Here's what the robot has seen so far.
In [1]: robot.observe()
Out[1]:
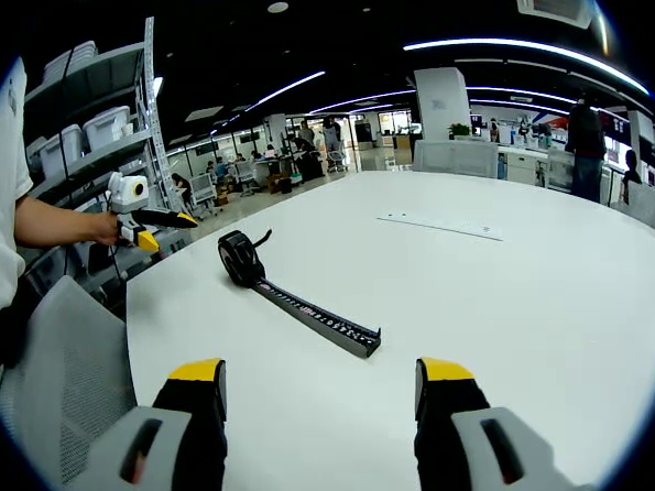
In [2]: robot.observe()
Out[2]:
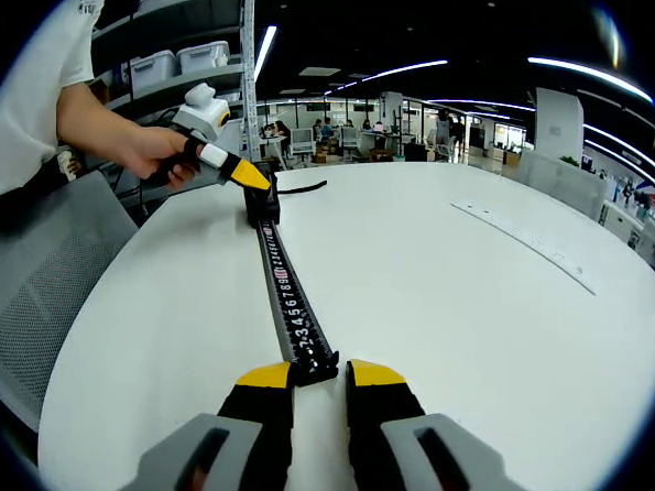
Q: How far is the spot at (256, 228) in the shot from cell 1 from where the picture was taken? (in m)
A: 0.638m
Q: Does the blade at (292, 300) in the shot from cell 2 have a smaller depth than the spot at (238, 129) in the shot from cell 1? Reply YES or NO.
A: YES
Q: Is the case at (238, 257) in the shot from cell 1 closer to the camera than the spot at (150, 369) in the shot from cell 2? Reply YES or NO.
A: NO
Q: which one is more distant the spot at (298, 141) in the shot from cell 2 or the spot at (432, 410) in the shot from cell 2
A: the spot at (298, 141) in the shot from cell 2
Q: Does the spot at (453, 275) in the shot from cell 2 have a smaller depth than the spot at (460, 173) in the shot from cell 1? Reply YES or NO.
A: YES
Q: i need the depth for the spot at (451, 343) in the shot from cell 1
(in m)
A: 0.202m
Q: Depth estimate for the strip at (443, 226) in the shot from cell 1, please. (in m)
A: 0.449m
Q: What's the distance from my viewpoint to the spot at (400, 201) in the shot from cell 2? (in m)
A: 0.387m
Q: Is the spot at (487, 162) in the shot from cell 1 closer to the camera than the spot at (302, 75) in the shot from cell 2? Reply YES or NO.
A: YES
